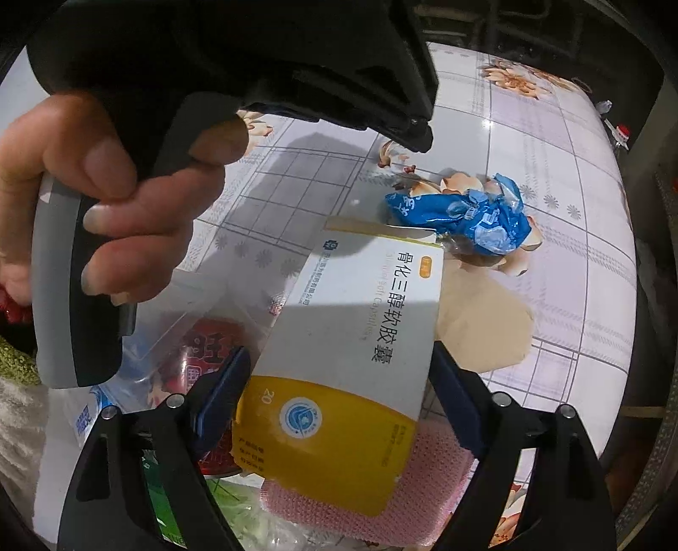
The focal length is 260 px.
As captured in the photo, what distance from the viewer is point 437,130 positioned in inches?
8.33

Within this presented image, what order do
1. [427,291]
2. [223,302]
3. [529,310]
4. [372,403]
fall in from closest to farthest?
[372,403] → [427,291] → [529,310] → [223,302]

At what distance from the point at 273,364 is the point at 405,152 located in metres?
0.204

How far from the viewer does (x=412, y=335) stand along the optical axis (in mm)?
110

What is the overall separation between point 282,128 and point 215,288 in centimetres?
19.4

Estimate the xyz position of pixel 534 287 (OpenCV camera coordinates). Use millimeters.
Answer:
(143, 5, 149)

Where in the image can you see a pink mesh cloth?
(441,466)

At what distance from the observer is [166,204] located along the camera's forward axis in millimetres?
62

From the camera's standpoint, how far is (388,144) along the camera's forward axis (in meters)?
0.216

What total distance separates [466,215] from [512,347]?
0.094 m

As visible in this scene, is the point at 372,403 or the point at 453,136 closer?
the point at 372,403

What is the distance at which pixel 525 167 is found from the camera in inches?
7.02

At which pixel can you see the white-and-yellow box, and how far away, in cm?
(352,360), 10.4 cm

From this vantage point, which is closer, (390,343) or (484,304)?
(390,343)

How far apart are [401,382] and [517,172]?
212mm

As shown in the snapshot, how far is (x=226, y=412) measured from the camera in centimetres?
8.5

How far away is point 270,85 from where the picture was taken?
60mm

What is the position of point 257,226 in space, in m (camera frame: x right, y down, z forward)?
(-0.069, -0.048, 0.220)

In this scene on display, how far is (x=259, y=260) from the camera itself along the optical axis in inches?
8.19
